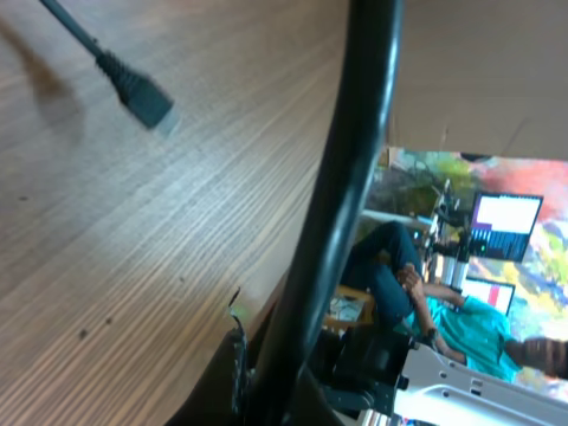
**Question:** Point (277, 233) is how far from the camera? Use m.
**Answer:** 0.458 m.

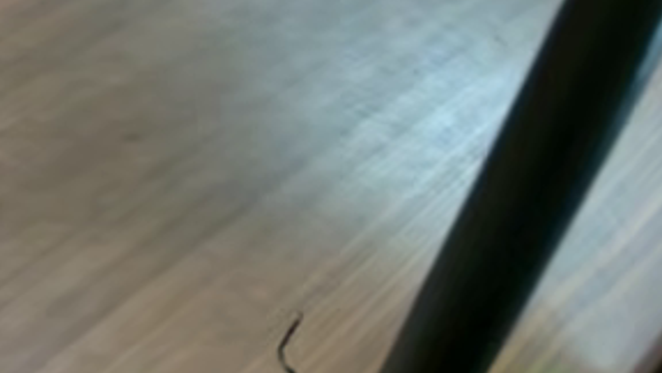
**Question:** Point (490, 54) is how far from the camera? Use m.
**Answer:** 0.264 m.

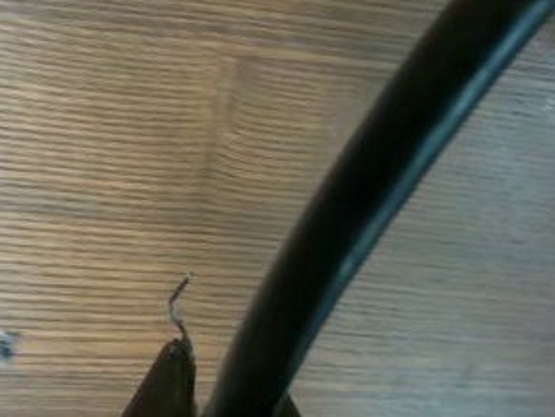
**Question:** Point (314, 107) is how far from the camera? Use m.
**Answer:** 0.165 m.

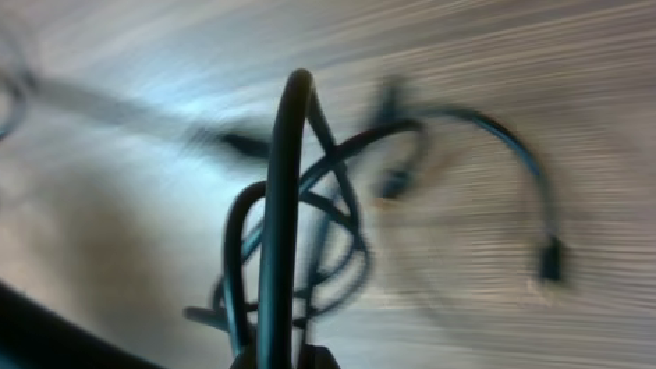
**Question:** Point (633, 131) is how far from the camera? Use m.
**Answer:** 0.224 m.

